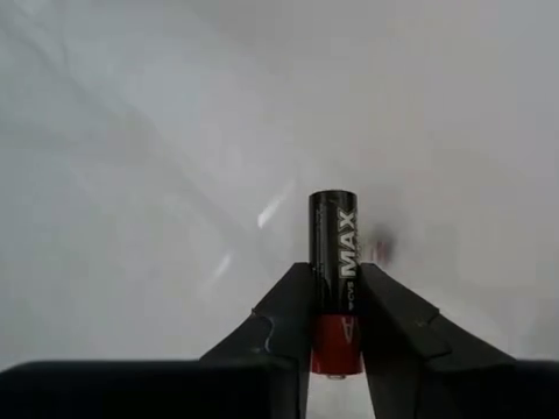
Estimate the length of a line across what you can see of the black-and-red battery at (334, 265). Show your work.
Real size ≈ 4.5 cm
Edge pixels: (333, 190), (337, 376)
Size in pixels = √((337 - 333)² + (376 - 190)²) = 186 px
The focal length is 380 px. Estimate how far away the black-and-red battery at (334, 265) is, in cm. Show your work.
Depth = focal length × real size / size in pixels = 380 × 4.5 / 186 = 9.2 cm
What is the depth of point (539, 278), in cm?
21.5
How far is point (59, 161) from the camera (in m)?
0.280
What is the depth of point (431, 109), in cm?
22.4
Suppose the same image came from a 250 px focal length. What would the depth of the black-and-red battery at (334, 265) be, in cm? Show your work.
Depth = focal length × real size / size in pixels = 250 × 4.5 / 186 = 6.0 cm
